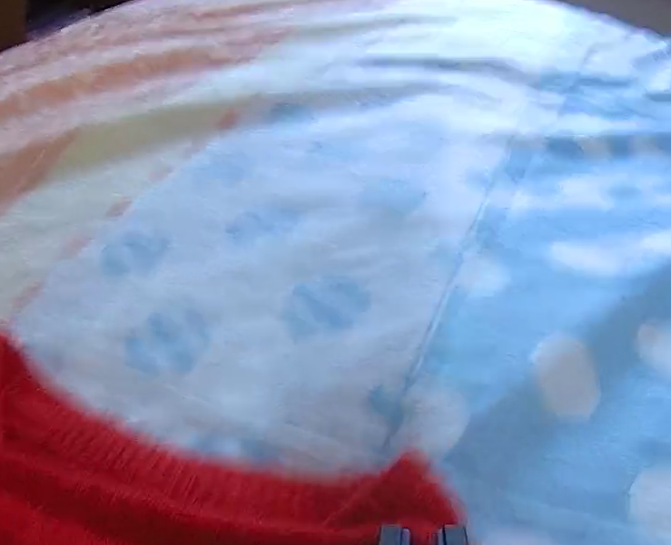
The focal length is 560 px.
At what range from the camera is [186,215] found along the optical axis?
22.8 cm

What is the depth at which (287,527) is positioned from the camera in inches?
4.50

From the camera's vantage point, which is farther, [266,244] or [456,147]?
[456,147]

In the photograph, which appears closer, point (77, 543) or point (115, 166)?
point (77, 543)

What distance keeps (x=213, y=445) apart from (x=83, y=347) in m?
0.061

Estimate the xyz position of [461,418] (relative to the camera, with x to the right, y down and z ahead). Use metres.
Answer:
(0.035, 0.040, 0.149)

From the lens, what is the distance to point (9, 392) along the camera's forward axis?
0.491 feet

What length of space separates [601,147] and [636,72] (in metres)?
0.303

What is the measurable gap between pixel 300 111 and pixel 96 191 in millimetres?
127

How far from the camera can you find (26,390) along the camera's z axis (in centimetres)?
15.1

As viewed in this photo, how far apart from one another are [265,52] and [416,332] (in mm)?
327

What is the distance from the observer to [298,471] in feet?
0.439

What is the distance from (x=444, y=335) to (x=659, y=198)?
186 mm

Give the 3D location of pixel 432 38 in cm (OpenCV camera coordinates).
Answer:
(8.4, -22.8, 49.9)

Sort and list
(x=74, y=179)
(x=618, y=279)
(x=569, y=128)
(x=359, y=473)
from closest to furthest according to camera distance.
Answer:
1. (x=359, y=473)
2. (x=618, y=279)
3. (x=74, y=179)
4. (x=569, y=128)

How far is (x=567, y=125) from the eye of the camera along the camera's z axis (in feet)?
1.120

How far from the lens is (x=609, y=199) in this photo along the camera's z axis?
0.859 feet

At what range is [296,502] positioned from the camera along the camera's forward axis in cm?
12.4

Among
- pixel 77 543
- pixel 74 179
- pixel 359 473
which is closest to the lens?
pixel 77 543

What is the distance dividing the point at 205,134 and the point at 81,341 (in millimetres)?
156

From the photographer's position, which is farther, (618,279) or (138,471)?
(618,279)

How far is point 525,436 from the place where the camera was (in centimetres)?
14.6

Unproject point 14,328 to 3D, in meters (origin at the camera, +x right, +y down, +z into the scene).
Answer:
(-0.114, 0.013, 0.174)
